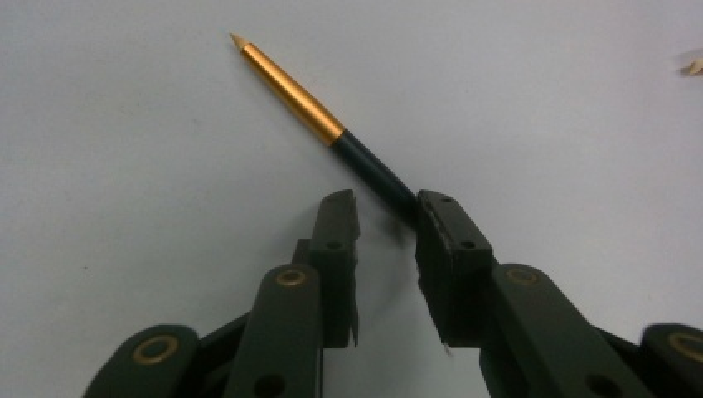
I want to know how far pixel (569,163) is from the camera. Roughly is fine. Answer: 13 cm
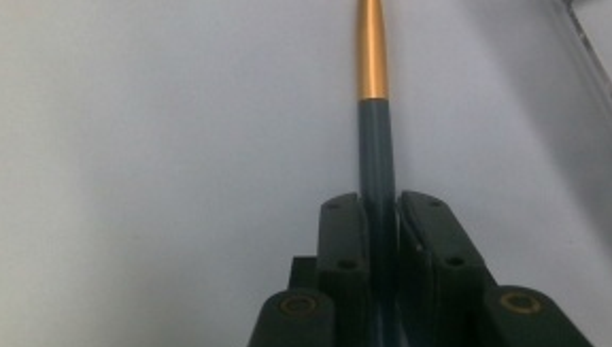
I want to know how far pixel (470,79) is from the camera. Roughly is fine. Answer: 11 cm
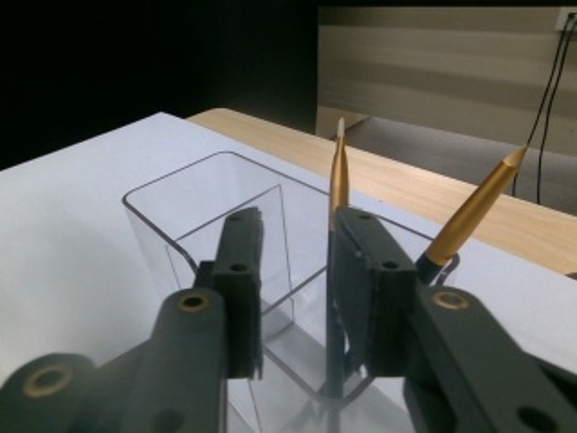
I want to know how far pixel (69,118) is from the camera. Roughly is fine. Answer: 72 cm
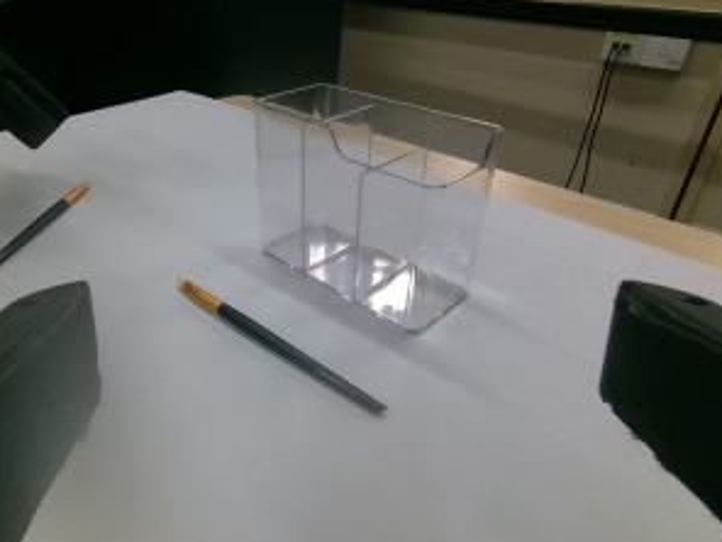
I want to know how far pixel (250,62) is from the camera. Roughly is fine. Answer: 114 cm
